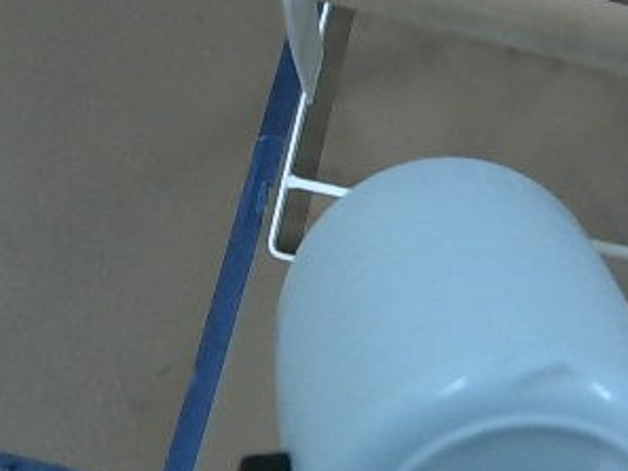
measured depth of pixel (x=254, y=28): 14 inches
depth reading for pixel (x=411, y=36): 14 inches
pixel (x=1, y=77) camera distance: 14 inches
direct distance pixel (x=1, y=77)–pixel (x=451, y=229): 10 inches
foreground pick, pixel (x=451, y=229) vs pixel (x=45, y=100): Pixel (x=451, y=229)
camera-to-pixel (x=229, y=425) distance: 14 inches
